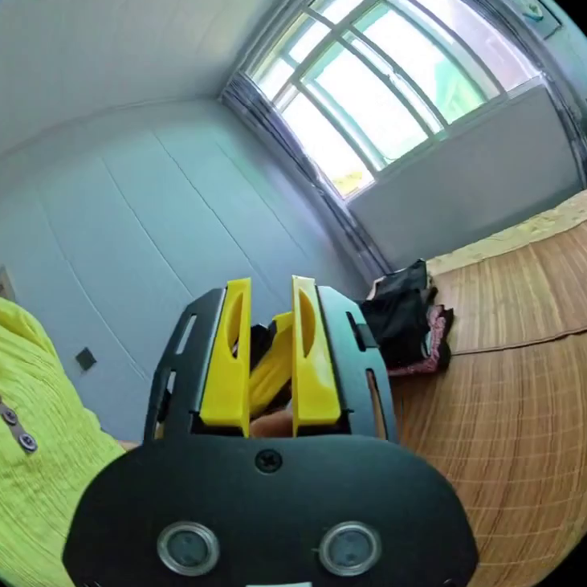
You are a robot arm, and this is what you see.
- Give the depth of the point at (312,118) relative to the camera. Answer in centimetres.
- 194.2 centimetres.
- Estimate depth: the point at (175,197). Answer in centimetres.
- 149.3 centimetres.
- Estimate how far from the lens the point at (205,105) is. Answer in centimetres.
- 188.2 centimetres.
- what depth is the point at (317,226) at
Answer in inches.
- 94.3 inches.
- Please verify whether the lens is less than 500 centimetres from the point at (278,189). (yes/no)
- Yes.
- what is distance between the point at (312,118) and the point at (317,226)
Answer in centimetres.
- 119.1 centimetres.
